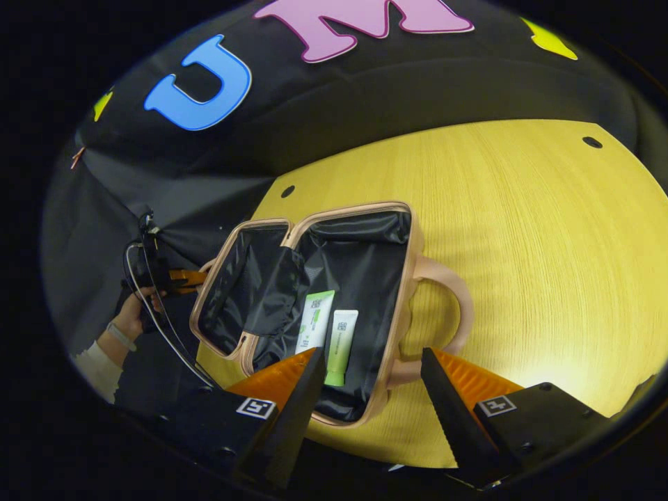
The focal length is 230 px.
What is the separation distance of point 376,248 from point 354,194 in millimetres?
189

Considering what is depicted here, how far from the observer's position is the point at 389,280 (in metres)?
0.30

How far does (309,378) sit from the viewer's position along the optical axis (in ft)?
0.33

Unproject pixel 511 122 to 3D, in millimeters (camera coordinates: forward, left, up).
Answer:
(318, -412, 370)

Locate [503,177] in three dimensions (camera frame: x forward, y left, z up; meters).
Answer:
(0.278, -0.284, 0.148)

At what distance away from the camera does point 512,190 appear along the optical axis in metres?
0.26

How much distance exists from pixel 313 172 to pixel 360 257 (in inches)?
16.59

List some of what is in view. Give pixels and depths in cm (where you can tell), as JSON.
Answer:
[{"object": "open suitcase", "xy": [400, 278]}, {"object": "wooden table", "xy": [546, 278], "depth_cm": 17.4}]

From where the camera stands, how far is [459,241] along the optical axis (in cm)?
27.9

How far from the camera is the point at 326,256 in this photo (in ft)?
1.30

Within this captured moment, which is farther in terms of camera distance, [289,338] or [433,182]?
[433,182]

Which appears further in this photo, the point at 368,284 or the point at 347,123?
the point at 347,123

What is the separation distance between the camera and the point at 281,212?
24.26 inches

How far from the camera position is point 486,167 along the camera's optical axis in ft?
1.02

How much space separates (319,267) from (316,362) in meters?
0.27

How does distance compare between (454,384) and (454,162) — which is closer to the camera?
(454,384)

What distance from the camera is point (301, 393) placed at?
85mm

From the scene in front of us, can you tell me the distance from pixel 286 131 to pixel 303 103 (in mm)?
118
